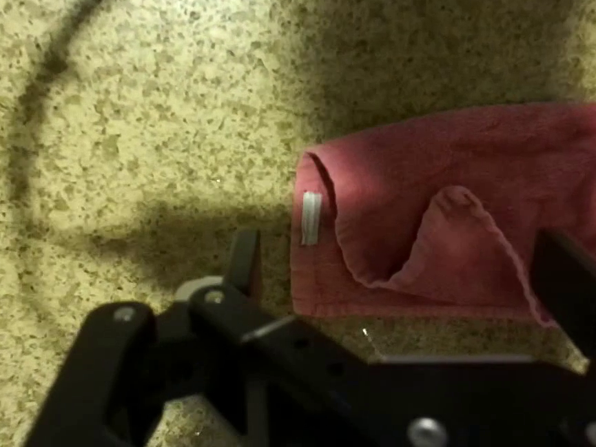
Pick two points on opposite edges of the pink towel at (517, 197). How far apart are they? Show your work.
Actual span ≈ 12.2 cm
Edges: (516, 317), (518, 105)
Apparent span = sqrt((518 - 516)^2 + (317 - 105)^2) = 212 px
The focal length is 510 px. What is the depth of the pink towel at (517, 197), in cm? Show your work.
Distance from the camera = focal length * actual span / apparent span = 510 * 12.2 / 212 = 29.3 cm
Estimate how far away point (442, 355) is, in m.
0.307
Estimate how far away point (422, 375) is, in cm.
9.1
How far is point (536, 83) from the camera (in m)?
0.282
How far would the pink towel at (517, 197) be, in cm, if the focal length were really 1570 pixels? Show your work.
Distance from the camera = focal length * actual span / apparent span = 1570 * 12.2 / 212 = 90.3 cm
